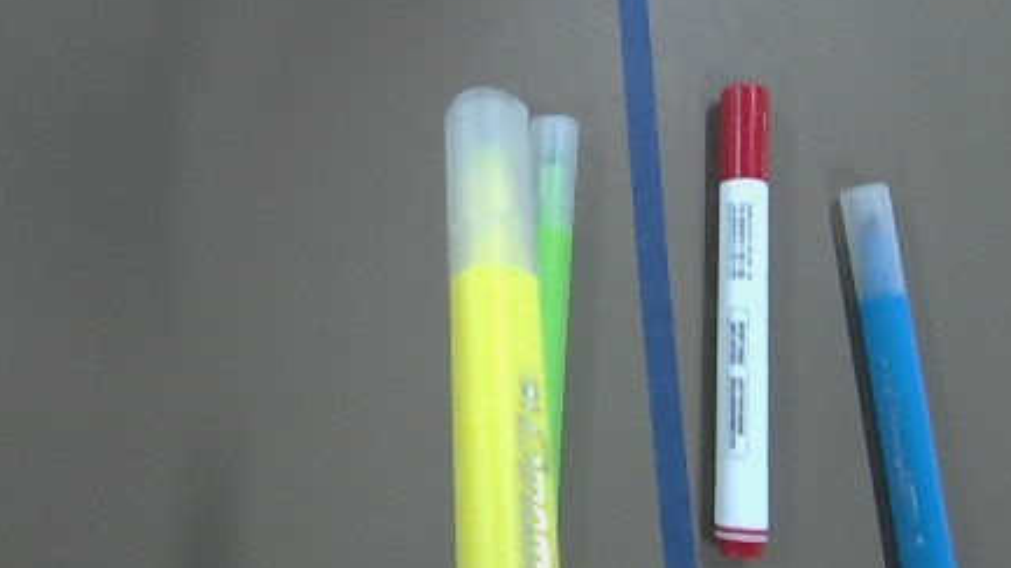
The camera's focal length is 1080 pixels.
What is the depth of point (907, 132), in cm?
36.4
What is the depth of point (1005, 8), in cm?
37.4
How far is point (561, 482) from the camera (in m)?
0.335
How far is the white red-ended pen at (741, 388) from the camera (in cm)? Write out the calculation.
Physical size ≈ 14.7 cm
Edge pixels: (740, 557), (744, 85)
Apparent size = √((744 − 740)² + (557 − 85)²) = 472 px
Depth = focal length × physical size ÷ apparent size = 1080 × 14.7 ÷ 472 = 33.6 cm
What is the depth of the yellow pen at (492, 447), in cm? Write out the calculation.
Physical size ≈ 1.4 cm
Edge pixels: (456, 450), (547, 444)
Apparent size = √((547 − 456)² + (450 − 444)²) = 91 px
Depth = focal length × physical size ÷ apparent size = 1080 × 1.4 ÷ 91 = 16.6 cm
